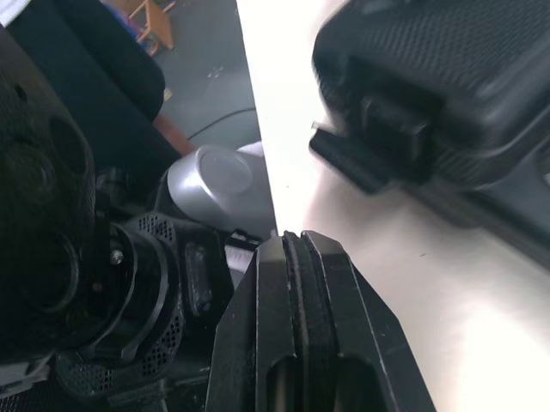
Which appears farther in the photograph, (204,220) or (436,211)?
(204,220)

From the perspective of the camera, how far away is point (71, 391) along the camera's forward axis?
22.9 cm

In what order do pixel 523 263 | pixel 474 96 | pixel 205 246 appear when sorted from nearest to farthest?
pixel 474 96 → pixel 523 263 → pixel 205 246

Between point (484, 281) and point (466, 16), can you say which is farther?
point (484, 281)

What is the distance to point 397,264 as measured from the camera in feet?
0.379

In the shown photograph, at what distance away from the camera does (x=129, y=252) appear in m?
0.200

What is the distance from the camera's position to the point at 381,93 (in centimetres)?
9.1

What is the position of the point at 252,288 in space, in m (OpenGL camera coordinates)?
(-0.004, -0.017, -0.069)

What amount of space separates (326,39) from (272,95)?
8.4cm

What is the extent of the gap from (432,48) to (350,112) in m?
0.033

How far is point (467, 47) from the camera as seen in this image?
0.243 ft

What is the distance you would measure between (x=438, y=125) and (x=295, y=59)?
0.126 m

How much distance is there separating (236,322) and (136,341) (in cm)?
17.6

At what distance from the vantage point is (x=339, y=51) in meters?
0.096

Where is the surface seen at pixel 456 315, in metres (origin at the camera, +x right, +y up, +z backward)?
(0.057, -0.034, -0.103)

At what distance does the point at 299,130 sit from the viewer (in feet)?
0.534

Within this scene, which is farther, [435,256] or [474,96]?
[435,256]

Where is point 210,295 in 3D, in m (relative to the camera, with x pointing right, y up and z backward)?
(-0.044, -0.064, -0.244)

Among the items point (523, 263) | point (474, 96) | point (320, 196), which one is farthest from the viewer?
point (320, 196)

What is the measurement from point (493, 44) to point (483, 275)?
0.218 feet

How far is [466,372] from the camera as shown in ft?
0.318

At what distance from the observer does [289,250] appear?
79 millimetres

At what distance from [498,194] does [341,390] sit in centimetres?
6.9
